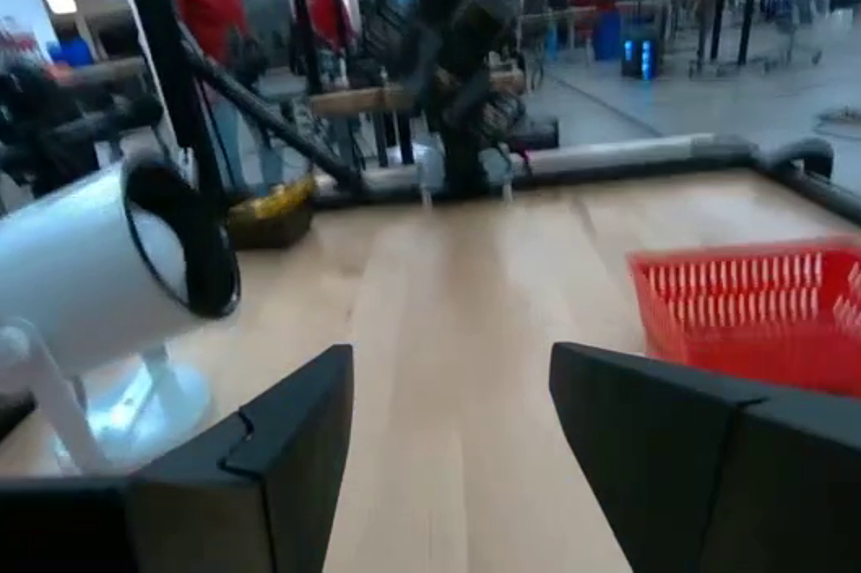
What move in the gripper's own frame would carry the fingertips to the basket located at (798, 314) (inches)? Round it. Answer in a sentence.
Move the gripper 11 in right, 4 in down and 10 in forward.
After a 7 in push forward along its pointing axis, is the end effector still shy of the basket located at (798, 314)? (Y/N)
Y
